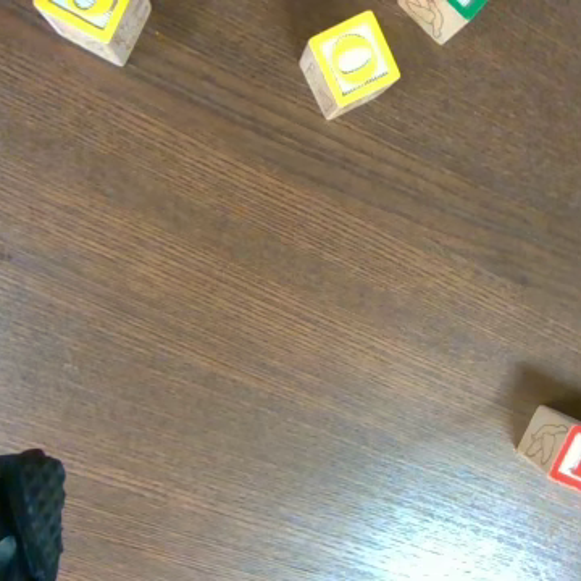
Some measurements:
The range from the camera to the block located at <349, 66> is 21.8 cm.
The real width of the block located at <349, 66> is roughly 3.9 cm.
